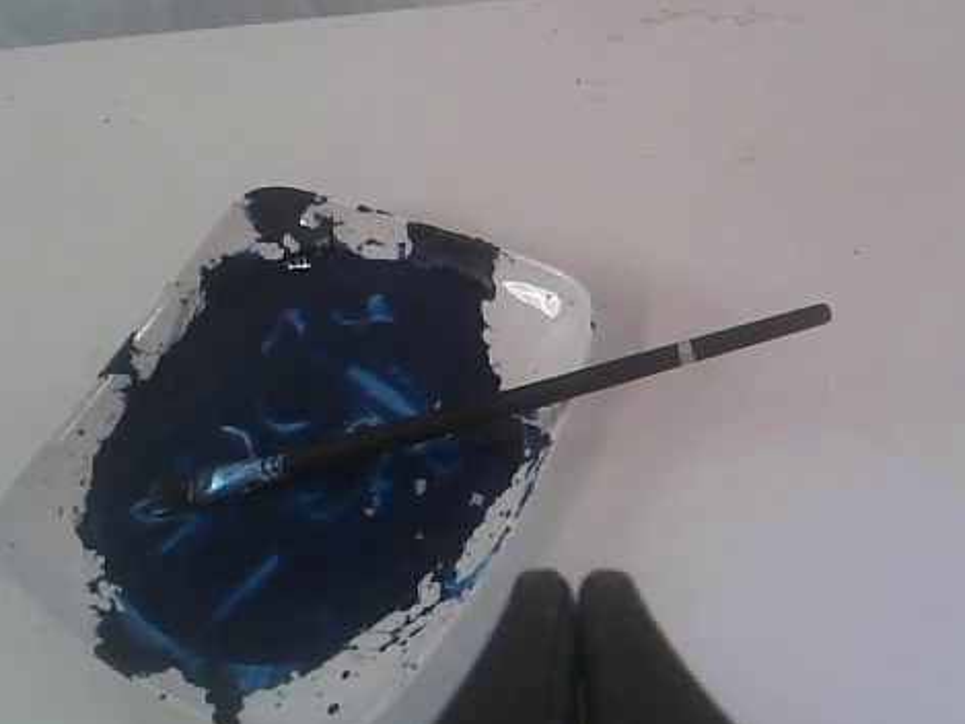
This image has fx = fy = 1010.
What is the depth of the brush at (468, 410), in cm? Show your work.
Physical size ≈ 31.4 cm
Opposite edges: (150, 502), (828, 308)
Size in pixels = √((828 - 150)² + (502 - 308)²) = 705 px
Distance = focal length · physical size / size in pixels = 1010 · 31.4 / 705 = 45.0 cm
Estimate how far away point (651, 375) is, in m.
0.416
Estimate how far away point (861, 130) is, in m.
0.492
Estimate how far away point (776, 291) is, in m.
0.454
